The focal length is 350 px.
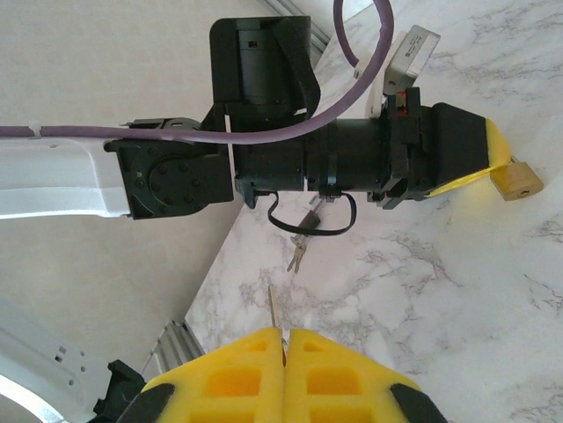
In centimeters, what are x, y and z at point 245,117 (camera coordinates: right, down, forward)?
(-2.3, -6.4, 22.9)

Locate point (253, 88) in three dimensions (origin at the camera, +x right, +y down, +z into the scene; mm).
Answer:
(-17, -80, 219)

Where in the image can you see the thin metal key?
(272, 308)

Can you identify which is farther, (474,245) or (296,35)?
(474,245)

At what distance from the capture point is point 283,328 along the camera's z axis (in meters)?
0.401

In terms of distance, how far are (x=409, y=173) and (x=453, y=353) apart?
12.6 cm

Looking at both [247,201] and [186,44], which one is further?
[186,44]

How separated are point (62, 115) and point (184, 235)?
0.315 m

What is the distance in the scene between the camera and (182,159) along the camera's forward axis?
221mm

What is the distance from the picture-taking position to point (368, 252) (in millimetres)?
349

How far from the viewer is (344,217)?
1.345 ft

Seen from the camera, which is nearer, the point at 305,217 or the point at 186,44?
the point at 305,217

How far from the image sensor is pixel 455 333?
0.239 m

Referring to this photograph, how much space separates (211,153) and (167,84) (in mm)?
545

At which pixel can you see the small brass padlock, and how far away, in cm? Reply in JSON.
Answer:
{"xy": [515, 180], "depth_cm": 24.6}

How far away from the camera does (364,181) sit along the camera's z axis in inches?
9.34

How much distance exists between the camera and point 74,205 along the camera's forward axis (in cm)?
23.2

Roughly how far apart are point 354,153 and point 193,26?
63.2 cm

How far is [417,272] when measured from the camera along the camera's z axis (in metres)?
0.289
